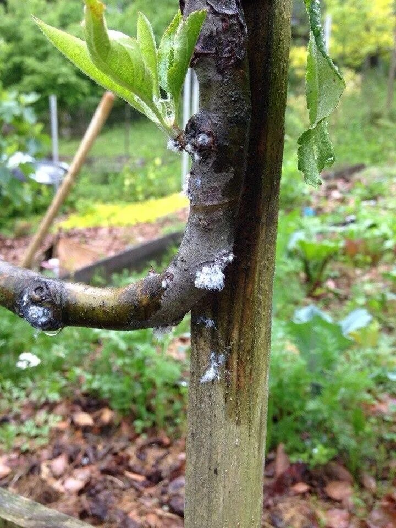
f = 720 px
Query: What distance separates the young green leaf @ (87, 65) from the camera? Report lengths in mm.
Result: I'd say 316 mm.
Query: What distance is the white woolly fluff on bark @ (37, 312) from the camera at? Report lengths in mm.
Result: Looks like 331 mm.
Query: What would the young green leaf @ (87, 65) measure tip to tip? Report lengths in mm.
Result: Roughly 71 mm at its longest.
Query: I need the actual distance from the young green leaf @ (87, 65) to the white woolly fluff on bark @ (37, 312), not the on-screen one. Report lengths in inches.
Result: 4.5 in
